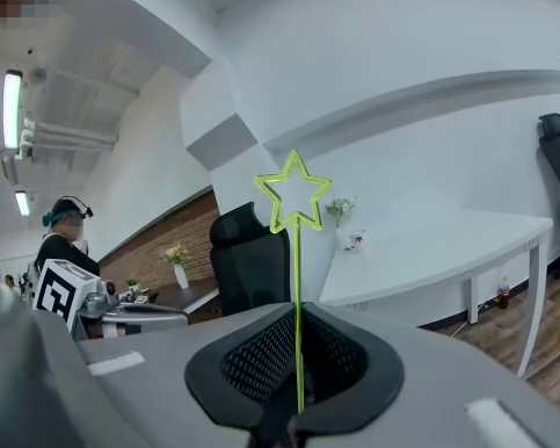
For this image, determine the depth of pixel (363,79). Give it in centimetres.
About 69.8 centimetres.
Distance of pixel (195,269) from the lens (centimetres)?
Its depth is about 154.1 centimetres.
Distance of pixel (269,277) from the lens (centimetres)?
Depth: 77.2 centimetres.
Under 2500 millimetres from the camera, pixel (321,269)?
yes
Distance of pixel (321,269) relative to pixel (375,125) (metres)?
Approximately 0.933 metres.
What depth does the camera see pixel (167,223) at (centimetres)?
About 162.2 centimetres from the camera.
